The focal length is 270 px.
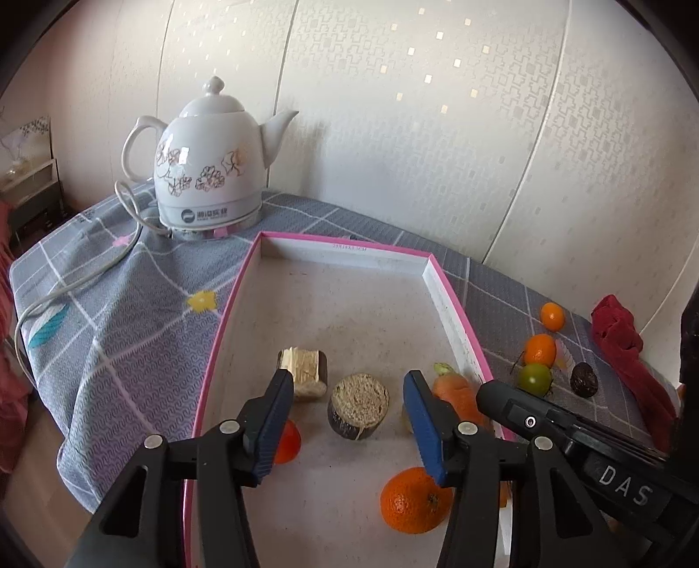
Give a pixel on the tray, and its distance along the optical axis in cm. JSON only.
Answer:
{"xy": [452, 315], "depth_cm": 22.9}

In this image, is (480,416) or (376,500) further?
(480,416)

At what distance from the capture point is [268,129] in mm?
267

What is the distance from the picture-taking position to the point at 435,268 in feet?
0.876

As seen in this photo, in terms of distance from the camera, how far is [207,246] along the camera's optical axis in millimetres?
272

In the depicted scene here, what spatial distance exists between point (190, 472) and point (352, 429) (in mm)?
95

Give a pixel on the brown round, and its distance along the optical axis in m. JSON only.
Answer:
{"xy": [359, 406], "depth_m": 0.143}

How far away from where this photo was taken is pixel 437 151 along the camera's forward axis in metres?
0.306

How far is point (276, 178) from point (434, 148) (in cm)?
26.8

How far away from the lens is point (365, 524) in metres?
0.113

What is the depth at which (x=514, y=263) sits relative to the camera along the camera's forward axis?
34.9 centimetres

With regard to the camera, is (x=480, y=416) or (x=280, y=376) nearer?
(x=280, y=376)

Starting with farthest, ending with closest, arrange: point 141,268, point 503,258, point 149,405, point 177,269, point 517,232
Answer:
point 503,258 > point 517,232 > point 177,269 > point 141,268 > point 149,405

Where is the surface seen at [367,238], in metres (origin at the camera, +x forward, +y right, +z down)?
(0.341, 0.026, -0.085)

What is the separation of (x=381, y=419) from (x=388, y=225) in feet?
1.003

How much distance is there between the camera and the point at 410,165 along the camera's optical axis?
0.333m

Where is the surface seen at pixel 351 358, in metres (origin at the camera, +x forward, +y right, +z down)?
(0.199, 0.003, 0.041)

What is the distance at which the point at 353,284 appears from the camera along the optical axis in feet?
0.861

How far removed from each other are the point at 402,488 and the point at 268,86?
52.0cm
